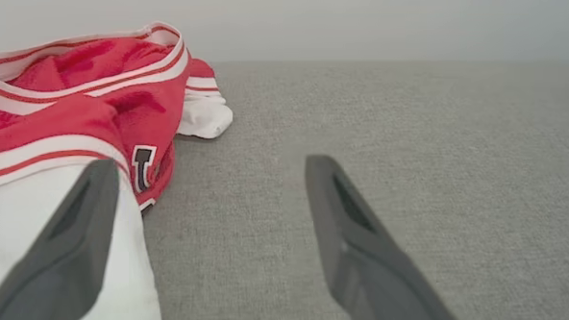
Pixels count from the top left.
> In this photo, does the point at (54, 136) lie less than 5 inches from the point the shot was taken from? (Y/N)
N
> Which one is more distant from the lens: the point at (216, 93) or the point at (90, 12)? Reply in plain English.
The point at (90, 12) is more distant.
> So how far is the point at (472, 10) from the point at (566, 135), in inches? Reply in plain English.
It's about 15.1 inches.
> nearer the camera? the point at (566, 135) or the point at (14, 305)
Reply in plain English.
That would be the point at (14, 305).
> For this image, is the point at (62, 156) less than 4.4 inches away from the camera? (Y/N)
N
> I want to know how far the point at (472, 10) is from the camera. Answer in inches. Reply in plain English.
25.8 inches from the camera.
